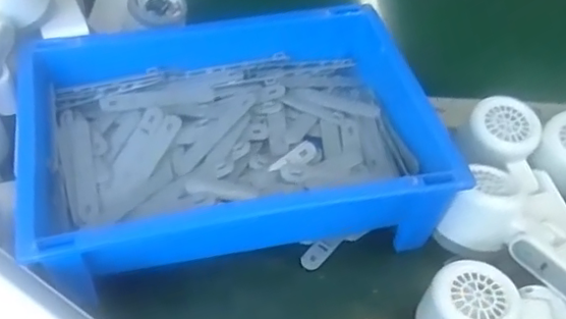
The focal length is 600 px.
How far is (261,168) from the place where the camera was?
45.4 cm

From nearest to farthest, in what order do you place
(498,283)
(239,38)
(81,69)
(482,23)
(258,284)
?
(498,283) < (258,284) < (81,69) < (239,38) < (482,23)

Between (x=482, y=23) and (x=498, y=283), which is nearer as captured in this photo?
(x=498, y=283)

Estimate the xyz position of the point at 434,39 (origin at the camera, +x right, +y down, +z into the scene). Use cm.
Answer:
(35.8, -28.6, 150.1)

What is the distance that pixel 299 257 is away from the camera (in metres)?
0.460

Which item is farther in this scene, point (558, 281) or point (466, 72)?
point (466, 72)

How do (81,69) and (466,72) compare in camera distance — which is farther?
(466,72)

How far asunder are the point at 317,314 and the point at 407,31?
1.240 m

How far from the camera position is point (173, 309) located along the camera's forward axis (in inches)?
16.75

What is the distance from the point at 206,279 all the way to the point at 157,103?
0.155 meters

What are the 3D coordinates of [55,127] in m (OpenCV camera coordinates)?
(-0.183, -0.026, 0.465)

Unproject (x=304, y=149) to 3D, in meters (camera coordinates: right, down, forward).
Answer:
(0.016, -0.007, 0.464)

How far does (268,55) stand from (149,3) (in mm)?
136

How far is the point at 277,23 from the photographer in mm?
545

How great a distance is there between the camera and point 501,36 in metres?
1.366

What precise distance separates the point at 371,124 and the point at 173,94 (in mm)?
166

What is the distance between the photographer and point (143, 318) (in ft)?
1.368

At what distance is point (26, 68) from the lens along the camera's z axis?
18.07 inches

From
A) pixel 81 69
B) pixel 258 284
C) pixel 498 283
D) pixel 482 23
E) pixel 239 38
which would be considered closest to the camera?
pixel 498 283

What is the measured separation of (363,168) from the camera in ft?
1.546

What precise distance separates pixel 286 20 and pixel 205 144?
0.486 ft

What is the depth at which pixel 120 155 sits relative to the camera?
447mm

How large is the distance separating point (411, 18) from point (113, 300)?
4.186 ft
